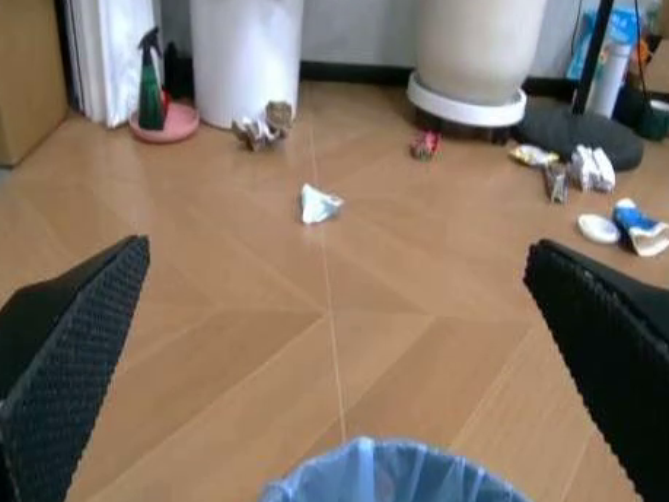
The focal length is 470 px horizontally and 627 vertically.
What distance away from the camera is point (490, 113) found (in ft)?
5.003

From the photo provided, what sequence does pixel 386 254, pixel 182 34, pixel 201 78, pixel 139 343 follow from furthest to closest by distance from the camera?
pixel 182 34
pixel 201 78
pixel 386 254
pixel 139 343

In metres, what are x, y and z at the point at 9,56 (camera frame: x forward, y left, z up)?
(1.115, 0.817, 0.367)

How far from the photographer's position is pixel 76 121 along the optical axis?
1.403 meters

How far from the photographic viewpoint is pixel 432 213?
3.975ft

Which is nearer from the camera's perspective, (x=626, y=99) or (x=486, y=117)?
(x=486, y=117)

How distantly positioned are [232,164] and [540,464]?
3.061 feet

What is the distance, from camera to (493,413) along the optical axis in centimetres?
75.9

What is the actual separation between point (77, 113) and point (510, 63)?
4.503 feet

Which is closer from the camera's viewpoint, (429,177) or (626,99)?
(429,177)

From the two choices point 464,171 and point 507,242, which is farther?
point 464,171

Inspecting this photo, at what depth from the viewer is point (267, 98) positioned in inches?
57.54

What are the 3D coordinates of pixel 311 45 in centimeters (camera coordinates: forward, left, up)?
(193.9, 9.8, 63.5)

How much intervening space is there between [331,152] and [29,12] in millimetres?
878

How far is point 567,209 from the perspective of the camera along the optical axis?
4.289ft

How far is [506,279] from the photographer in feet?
3.395

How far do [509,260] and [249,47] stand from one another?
2.795 ft

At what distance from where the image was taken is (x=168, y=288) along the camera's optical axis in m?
0.881

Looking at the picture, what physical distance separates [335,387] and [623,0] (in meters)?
1.937

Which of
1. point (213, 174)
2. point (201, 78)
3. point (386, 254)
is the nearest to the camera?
point (386, 254)

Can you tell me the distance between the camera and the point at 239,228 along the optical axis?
106.6cm

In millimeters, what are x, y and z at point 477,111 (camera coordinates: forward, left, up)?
(1520, -449, 330)

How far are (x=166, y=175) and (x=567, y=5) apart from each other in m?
1.691
